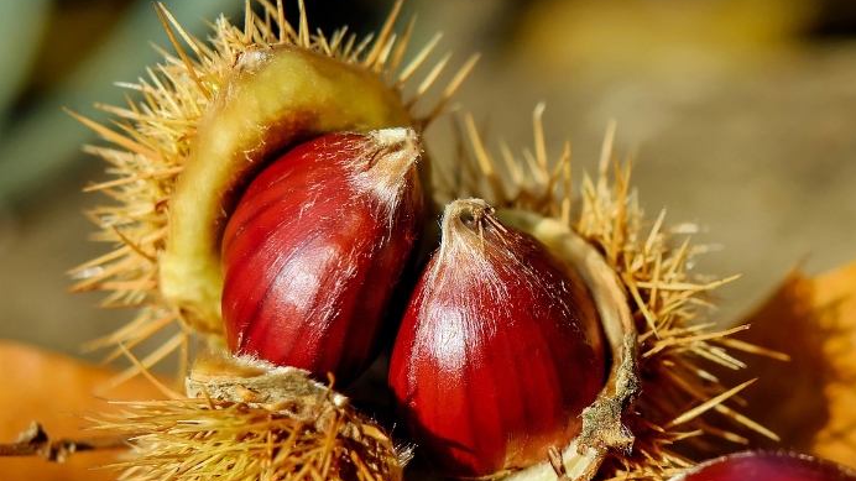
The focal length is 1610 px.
* **the chestnut inside burr at [495, 348] aperture needed:** 1 inch.
* **lens-to-chestnut inside burr at [495, 348] distance:** 6 inches.
